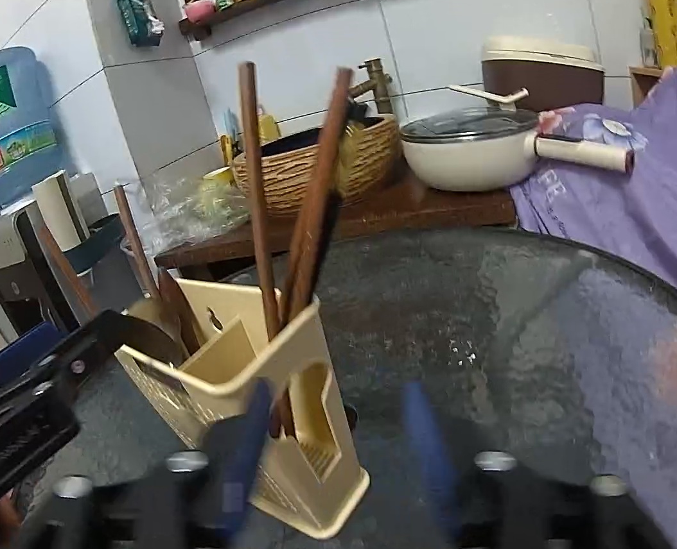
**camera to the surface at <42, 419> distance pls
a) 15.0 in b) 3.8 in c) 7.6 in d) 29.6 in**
b)

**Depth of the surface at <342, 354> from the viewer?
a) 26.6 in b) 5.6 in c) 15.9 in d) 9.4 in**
c)

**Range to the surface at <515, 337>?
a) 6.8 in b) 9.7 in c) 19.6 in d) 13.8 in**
d)

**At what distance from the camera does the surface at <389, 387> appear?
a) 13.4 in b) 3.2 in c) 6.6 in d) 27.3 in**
a)

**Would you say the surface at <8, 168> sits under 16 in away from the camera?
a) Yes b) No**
b)

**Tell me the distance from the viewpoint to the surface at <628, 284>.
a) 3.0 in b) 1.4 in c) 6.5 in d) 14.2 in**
d)

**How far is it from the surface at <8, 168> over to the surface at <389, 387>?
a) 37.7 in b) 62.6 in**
a)

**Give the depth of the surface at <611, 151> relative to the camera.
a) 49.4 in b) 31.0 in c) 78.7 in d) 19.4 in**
d)

